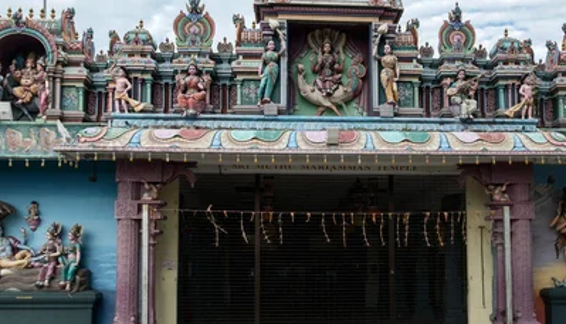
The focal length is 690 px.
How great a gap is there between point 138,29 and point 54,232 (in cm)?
457

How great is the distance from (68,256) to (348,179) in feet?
19.0

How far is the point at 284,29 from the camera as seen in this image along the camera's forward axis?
1452cm

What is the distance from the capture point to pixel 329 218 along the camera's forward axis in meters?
14.9

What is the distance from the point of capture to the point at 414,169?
14058 mm

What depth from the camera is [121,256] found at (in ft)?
42.2

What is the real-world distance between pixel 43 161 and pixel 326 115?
18.9 feet

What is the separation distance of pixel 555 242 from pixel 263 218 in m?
6.14

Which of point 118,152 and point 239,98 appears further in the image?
point 239,98

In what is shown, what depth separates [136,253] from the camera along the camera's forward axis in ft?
42.3

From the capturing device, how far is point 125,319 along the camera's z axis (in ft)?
41.7

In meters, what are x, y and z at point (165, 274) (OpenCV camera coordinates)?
(-2.36, 2.26, 14.04)

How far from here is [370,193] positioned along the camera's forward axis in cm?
1459

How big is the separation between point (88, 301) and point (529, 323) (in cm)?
832

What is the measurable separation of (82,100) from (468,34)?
8.48 metres

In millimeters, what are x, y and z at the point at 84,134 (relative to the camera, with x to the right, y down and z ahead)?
(-3549, -497, 12547)

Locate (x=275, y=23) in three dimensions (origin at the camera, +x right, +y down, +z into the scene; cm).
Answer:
(-15, -290, 1447)

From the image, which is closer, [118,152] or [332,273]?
[118,152]

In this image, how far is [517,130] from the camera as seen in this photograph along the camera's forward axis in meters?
13.8

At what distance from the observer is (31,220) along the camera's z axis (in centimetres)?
1391

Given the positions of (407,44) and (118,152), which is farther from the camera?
(407,44)
